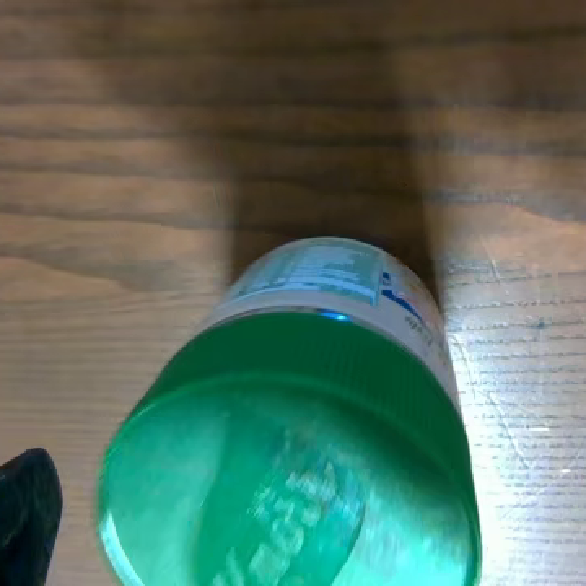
In the robot's wrist image, does the tool tip move up or down to aim at the green lid?
[a] down
[b] up
Answer:
b
